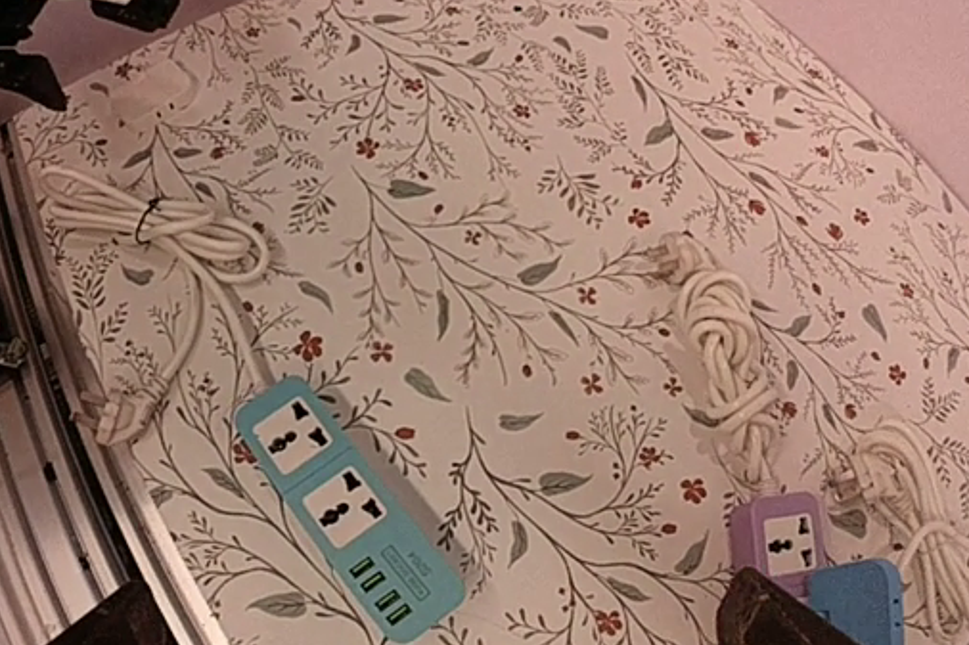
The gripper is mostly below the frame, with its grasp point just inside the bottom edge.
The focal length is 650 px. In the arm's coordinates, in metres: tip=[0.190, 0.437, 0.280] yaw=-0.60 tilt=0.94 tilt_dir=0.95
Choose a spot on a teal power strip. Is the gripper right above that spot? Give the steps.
Teal power strip: at (366, 536)
Spot straight below the gripper: (426, 620)
Error right in the image ≈ -0.030 m
Error up in the image ≈ 0.044 m
Image right, in the arm's axes = (cos(yaw), sin(yaw)) = (cos(-0.60), sin(-0.60)) = (0.825, -0.565)
Image up, in the arm's axes = (-sin(yaw), cos(yaw)) = (0.565, 0.825)
Move = error right × image right + error up × image up = -0.030 × (0.825, -0.565) + 0.044 × (0.565, 0.825) = (0.000, 0.053) m
Goal = tip + move = (0.190, 0.437) + (0.000, 0.053) = (0.190, 0.490) m
Distance to move = √(0.000² + 0.053²) = 0.053 m
Lined up (within 0.02 m)? 0.053 ≥ 0.02, so no
